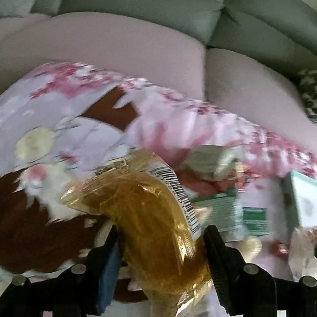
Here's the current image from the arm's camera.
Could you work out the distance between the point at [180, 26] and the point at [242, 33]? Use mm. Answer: about 289mm
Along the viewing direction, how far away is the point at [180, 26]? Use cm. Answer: about 80.7cm
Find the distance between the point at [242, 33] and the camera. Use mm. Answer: about 782mm
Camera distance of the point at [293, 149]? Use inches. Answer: about 16.9in
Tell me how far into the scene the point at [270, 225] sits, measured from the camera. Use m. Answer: about 0.277m
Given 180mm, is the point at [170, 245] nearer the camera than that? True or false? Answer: true
